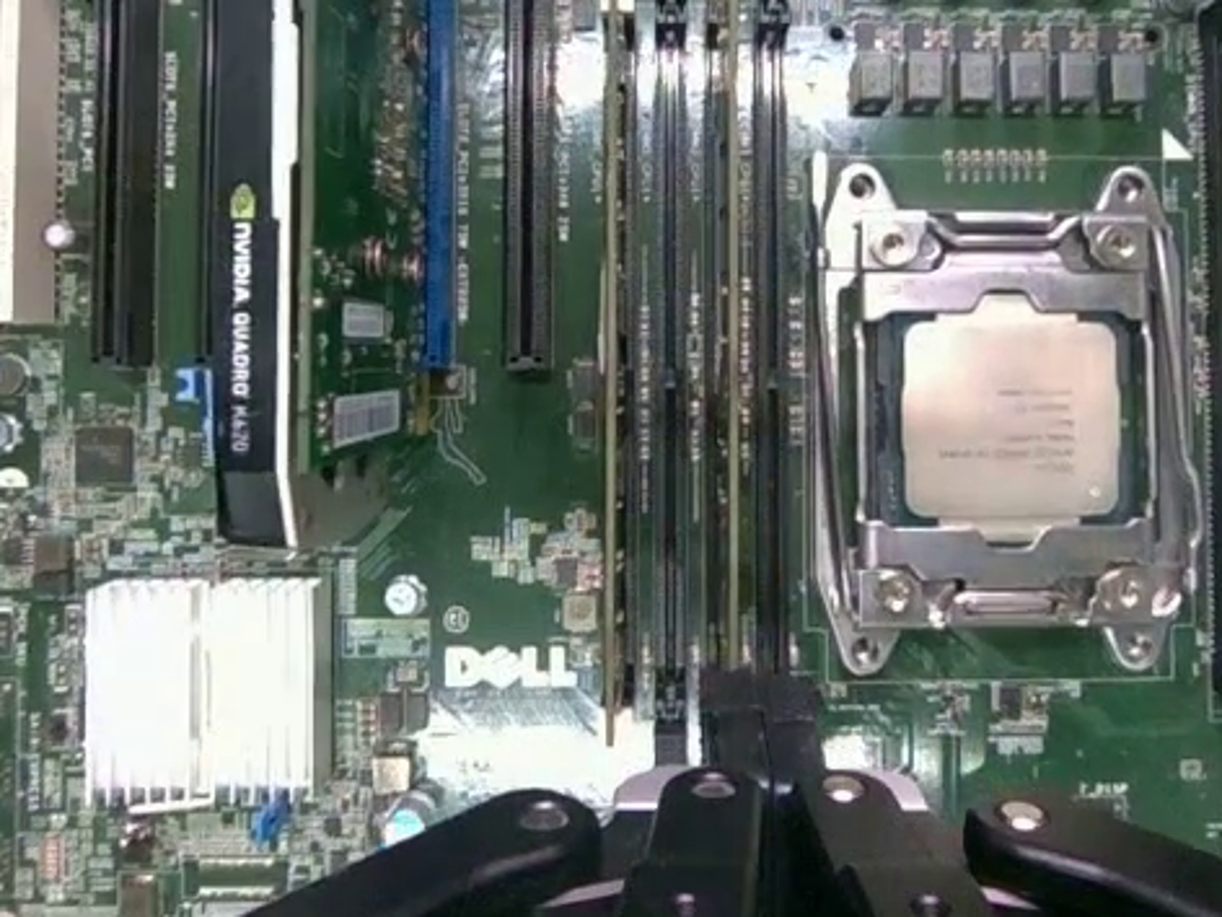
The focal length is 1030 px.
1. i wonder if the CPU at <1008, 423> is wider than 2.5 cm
yes
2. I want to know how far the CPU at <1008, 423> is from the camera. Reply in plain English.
Looks like 20.3 cm.
